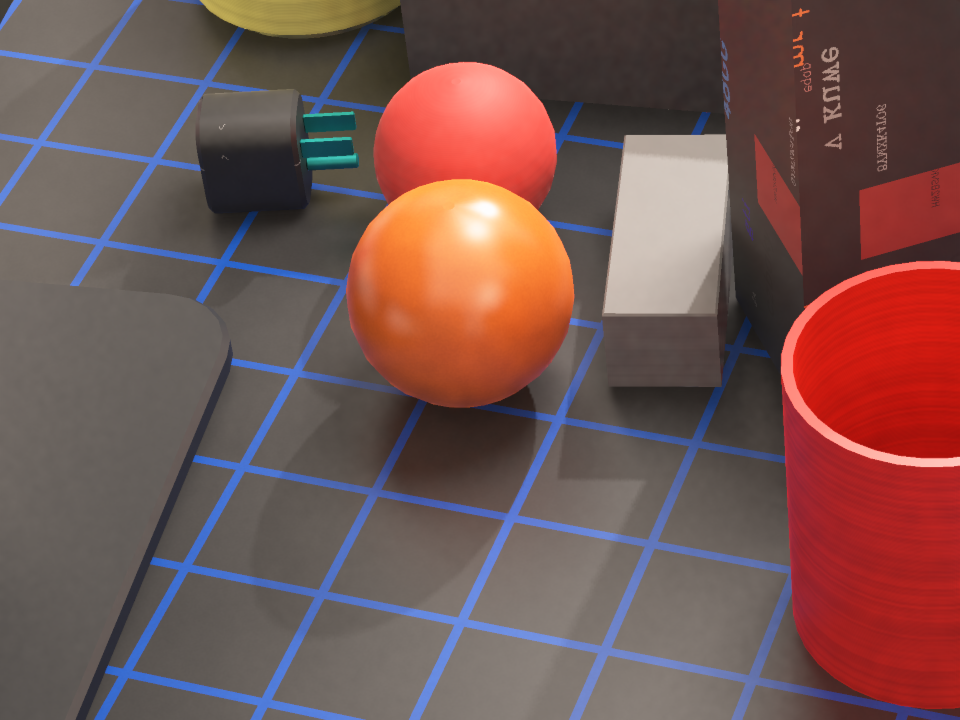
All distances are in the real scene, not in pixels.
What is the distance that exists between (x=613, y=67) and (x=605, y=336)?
13.5 centimetres

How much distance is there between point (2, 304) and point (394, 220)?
0.14m

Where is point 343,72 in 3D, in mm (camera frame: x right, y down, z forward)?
(-46, -96, 1135)

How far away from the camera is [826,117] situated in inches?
36.01

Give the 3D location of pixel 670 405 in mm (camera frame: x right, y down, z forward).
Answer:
(56, 13, 1001)

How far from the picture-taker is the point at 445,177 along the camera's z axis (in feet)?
3.36

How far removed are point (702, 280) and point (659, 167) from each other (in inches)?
2.15

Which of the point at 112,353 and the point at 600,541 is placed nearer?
the point at 600,541

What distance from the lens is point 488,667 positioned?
0.93 meters

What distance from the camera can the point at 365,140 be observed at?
1.11 metres

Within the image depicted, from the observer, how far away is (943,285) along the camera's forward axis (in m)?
0.90

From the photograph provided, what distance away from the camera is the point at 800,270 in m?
0.95

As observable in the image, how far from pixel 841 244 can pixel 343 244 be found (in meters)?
0.19

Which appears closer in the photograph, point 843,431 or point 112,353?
point 843,431

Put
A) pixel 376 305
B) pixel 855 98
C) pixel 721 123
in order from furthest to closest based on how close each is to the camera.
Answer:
pixel 721 123, pixel 376 305, pixel 855 98

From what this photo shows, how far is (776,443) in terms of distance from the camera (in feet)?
3.23

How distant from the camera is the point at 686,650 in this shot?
928mm
